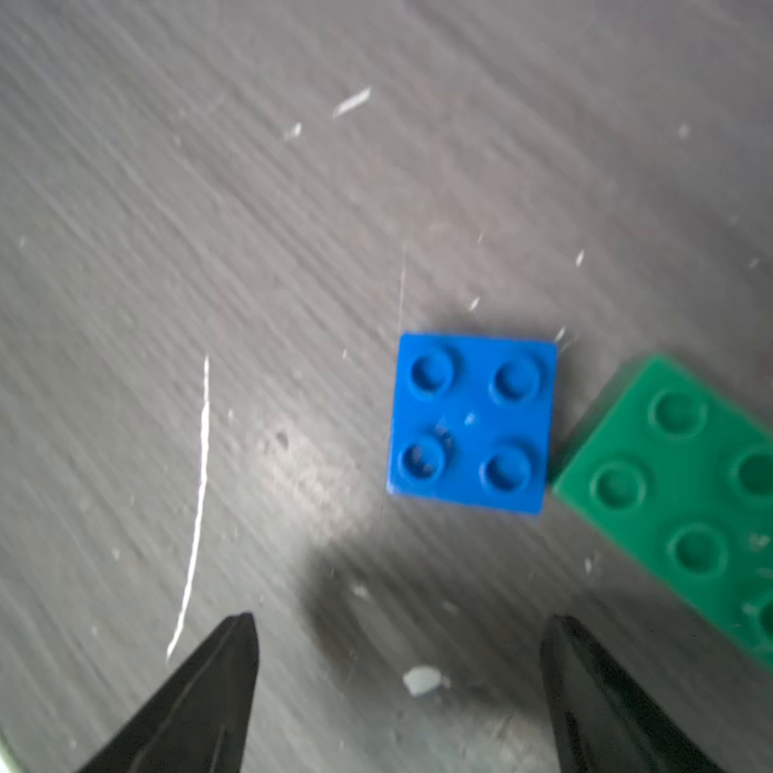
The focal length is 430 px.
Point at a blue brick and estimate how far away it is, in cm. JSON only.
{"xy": [475, 388], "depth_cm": 8.4}
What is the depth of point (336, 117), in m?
0.11
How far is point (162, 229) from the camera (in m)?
0.12
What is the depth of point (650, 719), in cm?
6.7
